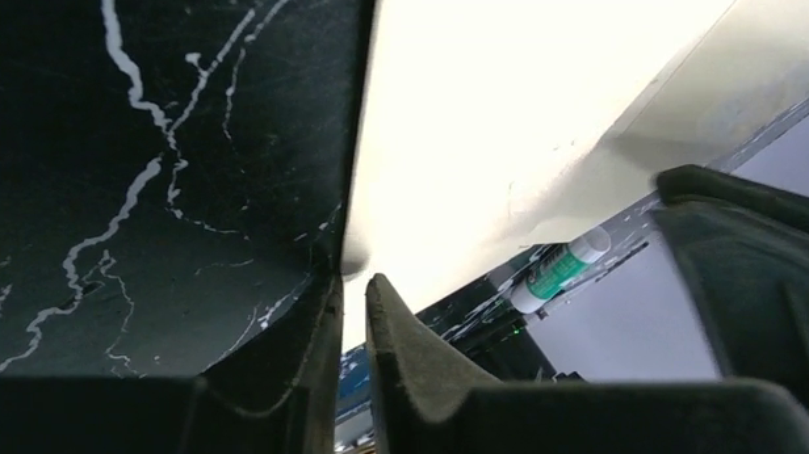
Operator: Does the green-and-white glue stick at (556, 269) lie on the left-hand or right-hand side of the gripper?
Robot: right
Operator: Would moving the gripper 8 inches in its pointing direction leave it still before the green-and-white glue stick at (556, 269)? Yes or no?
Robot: no
